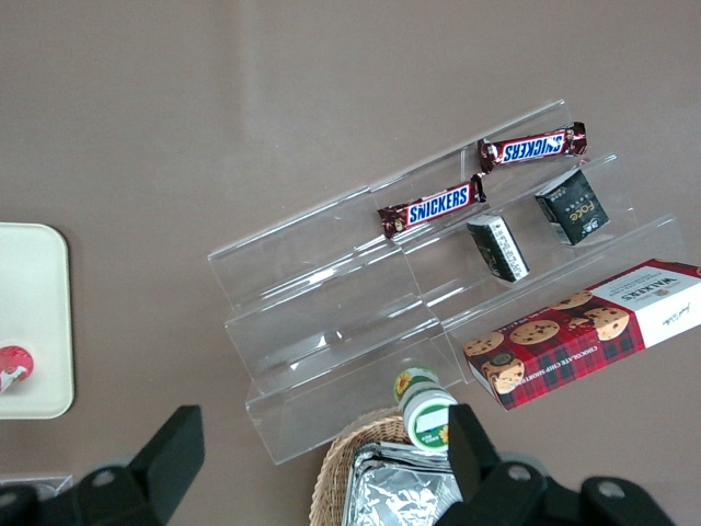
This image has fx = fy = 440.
Q1. How far does the camera sit from pixel (262, 493)? Use metres. Number only.
A1. 0.614

Q2. How long would a straight line from pixel (149, 252) to pixel (285, 155) be? Use metres. Number only.
A2. 0.216

Q3. Please give distance of pixel (197, 459) from pixel (426, 435). Use metres. Number only.
A3. 0.253

Q4. Please tell me the depth of pixel (493, 362) as seen from the camera. Use metres. Number only.
A4. 0.422

Q5. Along the viewing direction, how far away is pixel (197, 459)? Use metres. Number only.
A5. 0.137

Q6. camera to pixel (149, 252) distance pls
Use metres. Number only.
A6. 0.563

Q7. Estimate how far from the lens pixel (285, 155) is. Use metres. Number only.
A7. 0.560

Q8. Compared with pixel (563, 241), is pixel (426, 435) closer to the camera? (Y/N)
A8. Y

